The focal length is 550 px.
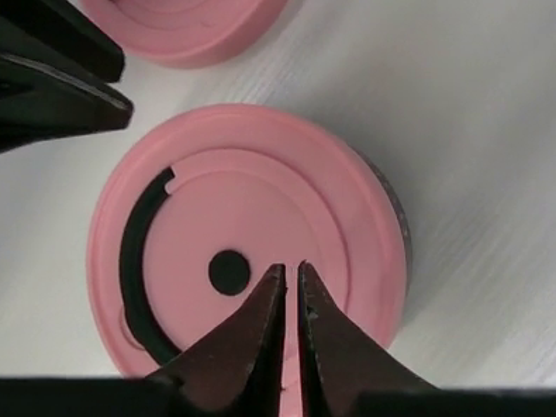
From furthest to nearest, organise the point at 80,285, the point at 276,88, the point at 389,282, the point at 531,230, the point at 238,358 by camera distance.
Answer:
the point at 80,285, the point at 276,88, the point at 531,230, the point at 389,282, the point at 238,358

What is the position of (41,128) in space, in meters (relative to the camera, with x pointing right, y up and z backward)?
(-0.068, 0.023, -0.161)

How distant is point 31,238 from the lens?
0.327 m

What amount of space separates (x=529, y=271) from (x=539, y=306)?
0.61 inches

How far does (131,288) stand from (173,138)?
0.193 feet

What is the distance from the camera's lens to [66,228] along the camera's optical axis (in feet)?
1.041

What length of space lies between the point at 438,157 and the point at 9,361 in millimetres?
275

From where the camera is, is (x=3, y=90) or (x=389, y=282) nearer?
(x=3, y=90)

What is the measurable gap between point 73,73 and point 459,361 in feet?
0.639

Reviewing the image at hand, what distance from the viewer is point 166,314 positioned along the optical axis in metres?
0.211

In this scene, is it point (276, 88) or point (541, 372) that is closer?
point (541, 372)

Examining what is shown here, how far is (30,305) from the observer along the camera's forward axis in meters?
0.329

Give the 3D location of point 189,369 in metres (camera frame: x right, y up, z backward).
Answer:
(-0.013, -0.023, -0.080)

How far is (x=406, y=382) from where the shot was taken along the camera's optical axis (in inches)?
2.96

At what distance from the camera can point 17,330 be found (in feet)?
1.091

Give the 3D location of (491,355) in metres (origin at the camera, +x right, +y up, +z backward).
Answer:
(0.094, -0.064, -0.238)

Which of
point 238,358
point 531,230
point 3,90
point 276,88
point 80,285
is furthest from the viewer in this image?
point 80,285

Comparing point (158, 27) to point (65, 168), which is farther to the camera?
point (65, 168)

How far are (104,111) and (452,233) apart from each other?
0.509 feet

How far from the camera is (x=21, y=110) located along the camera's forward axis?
150 mm

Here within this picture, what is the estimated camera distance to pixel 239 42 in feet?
0.874

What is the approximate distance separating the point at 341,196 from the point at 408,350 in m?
0.103

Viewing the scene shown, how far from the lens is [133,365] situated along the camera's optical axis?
0.215 meters
